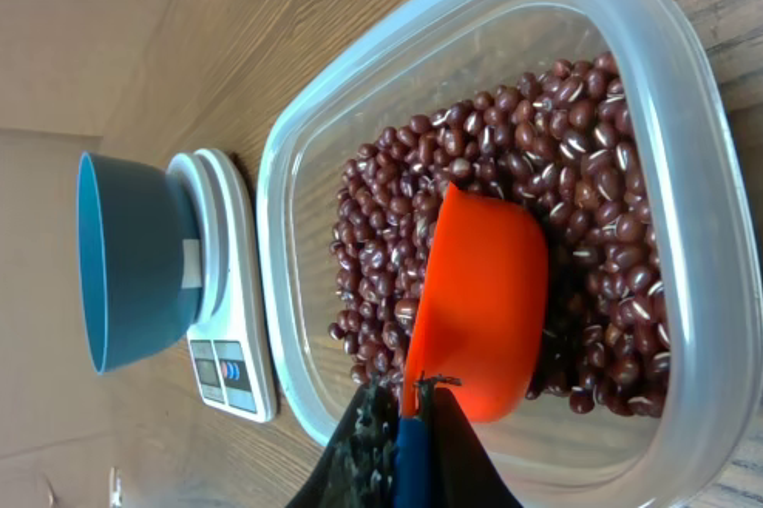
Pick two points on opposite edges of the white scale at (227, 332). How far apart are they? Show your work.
Physical span ~ 21.3 cm
Edges: (205, 151), (237, 414)
Apparent span = sqrt((237 - 205)**2 + (414 - 151)**2) = 265 px
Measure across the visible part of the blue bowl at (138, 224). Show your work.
Physical span ~ 14.1 cm
Edges: (135, 163), (144, 358)
Apparent span = sqrt((144 - 135)**2 + (358 - 163)**2) = 195 px
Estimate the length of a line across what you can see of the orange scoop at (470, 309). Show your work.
Physical span ~ 3.1 cm
Edges: (421, 299), (540, 325)
Apparent span = sqrt((540 - 421)**2 + (325 - 299)**2) = 122 px
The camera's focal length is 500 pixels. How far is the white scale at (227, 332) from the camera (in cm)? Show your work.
Depth = focal length * physical span / apparent span = 500 * 21.3 / 265 = 40.2 cm
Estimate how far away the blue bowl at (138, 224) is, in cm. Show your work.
Depth = focal length * physical span / apparent span = 500 * 14.1 / 195 = 36.2 cm
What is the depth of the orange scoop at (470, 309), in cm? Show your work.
Depth = focal length * physical span / apparent span = 500 * 3.1 / 122 = 12.7 cm
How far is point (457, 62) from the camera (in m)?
0.131
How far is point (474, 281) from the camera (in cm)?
12.1
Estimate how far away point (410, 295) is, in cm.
16.0
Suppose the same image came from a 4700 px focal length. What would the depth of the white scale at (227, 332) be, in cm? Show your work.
Depth = focal length * physical span / apparent span = 4700 * 21.3 / 265 = 377.8 cm
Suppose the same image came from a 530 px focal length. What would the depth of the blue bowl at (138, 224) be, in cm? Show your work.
Depth = focal length * physical span / apparent span = 530 * 14.1 / 195 = 38.3 cm
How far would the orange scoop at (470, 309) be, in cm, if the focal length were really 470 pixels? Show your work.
Depth = focal length * physical span / apparent span = 470 * 3.1 / 122 = 11.9 cm
